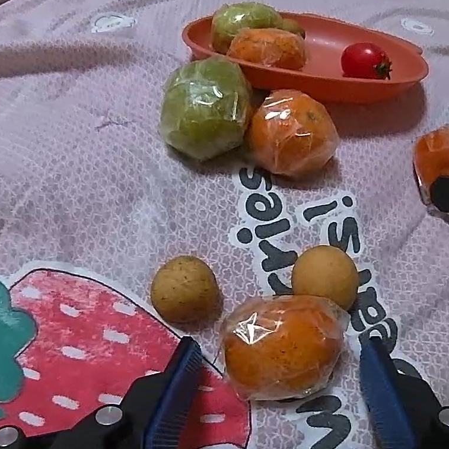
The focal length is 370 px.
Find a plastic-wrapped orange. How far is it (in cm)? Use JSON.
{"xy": [293, 135], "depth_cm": 15.1}
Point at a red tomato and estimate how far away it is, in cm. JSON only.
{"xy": [362, 60], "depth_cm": 19.4}
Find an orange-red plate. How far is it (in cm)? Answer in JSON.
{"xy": [319, 79], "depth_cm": 16.1}
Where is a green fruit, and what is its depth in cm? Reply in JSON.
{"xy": [207, 100], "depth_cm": 14.4}
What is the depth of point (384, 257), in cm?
15.7
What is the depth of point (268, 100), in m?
0.155
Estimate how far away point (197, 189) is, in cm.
15.8
